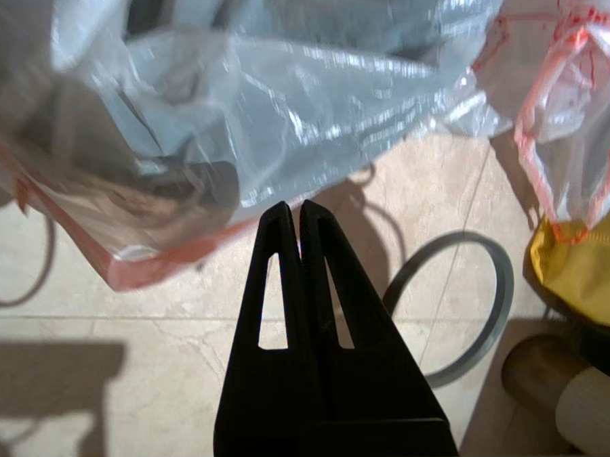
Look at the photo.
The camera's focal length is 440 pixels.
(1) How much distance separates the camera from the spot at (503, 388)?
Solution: 0.839 m
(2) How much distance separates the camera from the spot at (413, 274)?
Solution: 0.651 m
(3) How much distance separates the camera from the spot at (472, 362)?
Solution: 0.772 m
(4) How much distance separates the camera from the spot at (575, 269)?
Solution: 0.699 m
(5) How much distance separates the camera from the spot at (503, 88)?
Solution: 0.520 m
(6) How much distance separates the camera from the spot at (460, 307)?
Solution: 0.724 m
